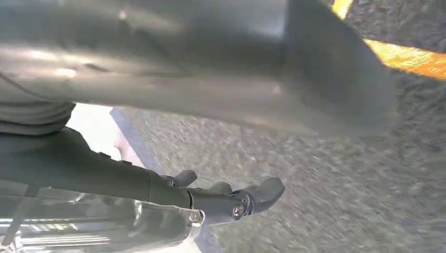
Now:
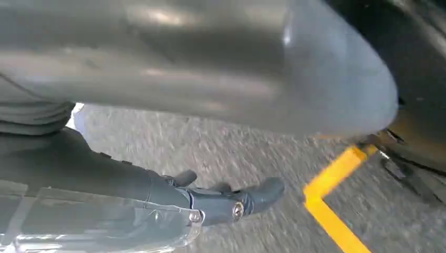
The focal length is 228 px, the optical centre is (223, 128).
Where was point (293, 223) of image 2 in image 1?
[411, 123]
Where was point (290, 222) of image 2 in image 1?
[406, 123]
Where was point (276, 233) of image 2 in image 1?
[391, 143]
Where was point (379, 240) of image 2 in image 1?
out of view
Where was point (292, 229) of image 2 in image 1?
[412, 130]
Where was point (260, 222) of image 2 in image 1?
[365, 139]
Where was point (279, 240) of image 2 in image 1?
[397, 149]
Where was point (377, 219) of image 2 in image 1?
out of view
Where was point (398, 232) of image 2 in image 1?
out of view
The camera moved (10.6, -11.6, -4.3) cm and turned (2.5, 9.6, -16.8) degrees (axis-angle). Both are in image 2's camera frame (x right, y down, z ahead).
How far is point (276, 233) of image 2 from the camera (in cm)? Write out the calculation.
In image 1: (391, 143)
Lens distortion: small
With the camera's turn undone = (391, 143) rotated by (-2.5, -9.6, 16.8) degrees = (328, 190)
Parallax in x = 328 - 276 = 52 px
Pixels from centre = 328 - 223 = 105 px
Depth = (focal length * move right - pixels from centre * move ahead) / parallax = (228 * 10.6 - 105 * (-4.3)) / 52 = (2416.8 - (-451.5)) / 52 = 2868.3 / 52 = 55.2 cm
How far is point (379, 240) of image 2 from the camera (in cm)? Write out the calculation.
In image 1: out of view, so can't triangulate
Estimated depth: about 43.1 cm
